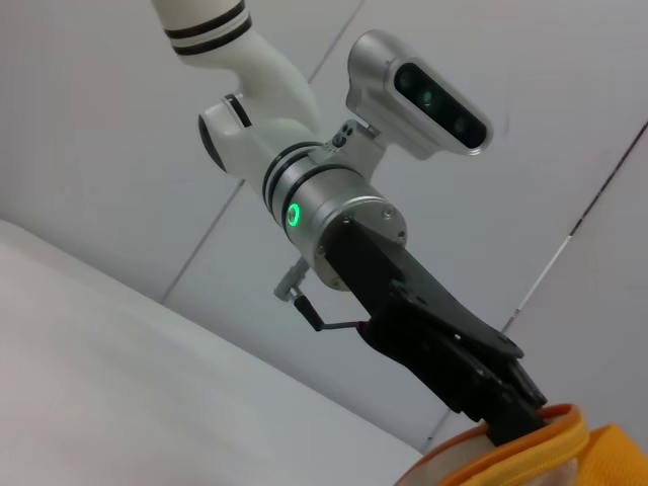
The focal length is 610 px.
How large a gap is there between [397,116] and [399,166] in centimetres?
51.7

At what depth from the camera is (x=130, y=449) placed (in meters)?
0.458

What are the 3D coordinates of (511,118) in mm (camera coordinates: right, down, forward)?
(247, -172, 844)

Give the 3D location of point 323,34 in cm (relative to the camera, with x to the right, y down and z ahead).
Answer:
(-0.9, -26.5, 77.9)

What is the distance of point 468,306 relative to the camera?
886 millimetres

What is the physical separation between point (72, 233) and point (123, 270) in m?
0.076

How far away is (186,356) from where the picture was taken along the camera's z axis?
0.672m

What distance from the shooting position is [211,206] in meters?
0.794

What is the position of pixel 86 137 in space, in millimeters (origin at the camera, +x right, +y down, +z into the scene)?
(-297, -130, 750)

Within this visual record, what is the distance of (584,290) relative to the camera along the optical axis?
34.24 inches

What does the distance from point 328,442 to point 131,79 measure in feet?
1.607

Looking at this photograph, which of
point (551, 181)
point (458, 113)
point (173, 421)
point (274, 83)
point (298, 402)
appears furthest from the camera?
point (551, 181)

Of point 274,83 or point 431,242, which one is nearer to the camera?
point 274,83

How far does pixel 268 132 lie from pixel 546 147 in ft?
1.916

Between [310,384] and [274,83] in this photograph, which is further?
[310,384]

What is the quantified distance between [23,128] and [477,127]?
1.996ft

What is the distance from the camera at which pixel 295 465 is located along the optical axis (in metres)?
0.595

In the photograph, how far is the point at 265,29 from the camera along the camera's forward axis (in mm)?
766

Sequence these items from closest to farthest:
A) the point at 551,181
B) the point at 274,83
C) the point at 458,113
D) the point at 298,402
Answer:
the point at 458,113 → the point at 274,83 → the point at 298,402 → the point at 551,181

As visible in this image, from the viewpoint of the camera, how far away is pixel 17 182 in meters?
0.746

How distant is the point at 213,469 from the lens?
0.500 meters

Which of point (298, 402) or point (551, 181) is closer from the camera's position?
point (298, 402)

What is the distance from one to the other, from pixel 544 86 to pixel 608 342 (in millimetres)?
366
